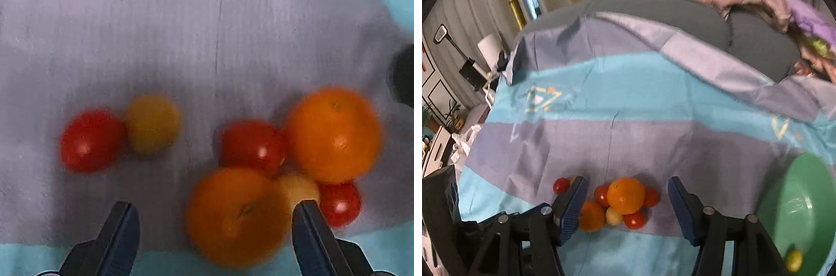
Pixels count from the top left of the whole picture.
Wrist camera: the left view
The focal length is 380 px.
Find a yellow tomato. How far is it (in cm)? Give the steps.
Pixel: (152, 122)
Endpoints: (147, 94), (159, 152)
Size in pixels = √((159 - 147)² + (152 - 94)²) = 59 px
Actual size ≈ 2.6 cm
Depth = focal length × actual size / size in pixels = 380 × 2.6 / 59 = 16.7 cm
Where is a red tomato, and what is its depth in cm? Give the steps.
Pixel: (90, 139)
Endpoints: (92, 109), (92, 172)
Size in pixels = 172 - 109 = 63 px
Actual size ≈ 2.6 cm
Depth = focal length × actual size / size in pixels = 380 × 2.6 / 63 = 15.7 cm
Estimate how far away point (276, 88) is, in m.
0.215
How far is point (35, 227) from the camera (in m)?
0.139
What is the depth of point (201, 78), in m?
0.201
